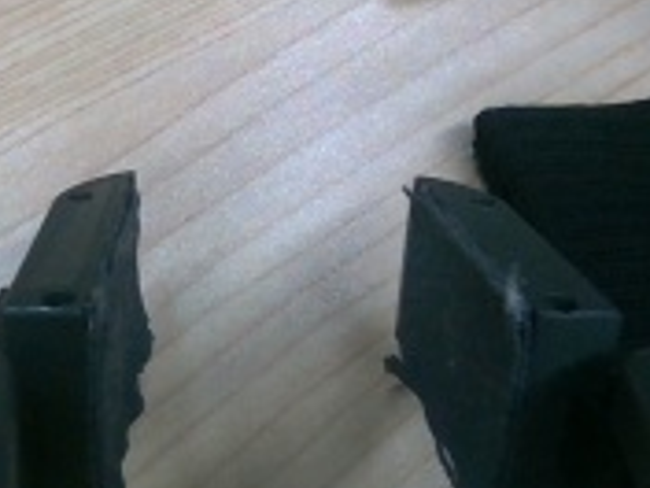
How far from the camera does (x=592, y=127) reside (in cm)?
13.3

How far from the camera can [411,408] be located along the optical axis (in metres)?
0.114

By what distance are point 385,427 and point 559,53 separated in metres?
0.071

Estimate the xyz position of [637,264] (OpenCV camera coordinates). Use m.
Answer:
(0.044, 0.003, 0.124)

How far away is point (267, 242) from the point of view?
0.120m

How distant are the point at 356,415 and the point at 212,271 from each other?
0.093ft

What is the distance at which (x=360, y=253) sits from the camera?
0.398 feet

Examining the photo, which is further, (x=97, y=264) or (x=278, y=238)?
(x=278, y=238)

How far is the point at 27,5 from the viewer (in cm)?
12.9

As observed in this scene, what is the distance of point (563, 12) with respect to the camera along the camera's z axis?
0.475ft

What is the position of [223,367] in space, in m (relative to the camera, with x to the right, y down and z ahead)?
(-0.014, 0.017, 0.111)

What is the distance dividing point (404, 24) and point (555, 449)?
0.085m

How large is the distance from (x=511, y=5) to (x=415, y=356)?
0.073 metres

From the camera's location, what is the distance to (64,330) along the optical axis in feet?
0.224

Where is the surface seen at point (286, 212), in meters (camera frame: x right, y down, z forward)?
(-0.006, -0.005, 0.122)

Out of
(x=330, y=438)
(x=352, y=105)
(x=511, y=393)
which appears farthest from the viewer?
(x=352, y=105)

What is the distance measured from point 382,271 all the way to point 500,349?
47 millimetres

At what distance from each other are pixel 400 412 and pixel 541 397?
42 mm

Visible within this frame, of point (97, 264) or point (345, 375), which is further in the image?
point (345, 375)

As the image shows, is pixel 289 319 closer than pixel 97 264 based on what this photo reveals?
No

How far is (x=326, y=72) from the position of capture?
0.133 meters

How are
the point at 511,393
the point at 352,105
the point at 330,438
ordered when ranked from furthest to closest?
the point at 352,105, the point at 330,438, the point at 511,393

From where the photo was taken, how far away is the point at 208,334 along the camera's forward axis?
0.113 m
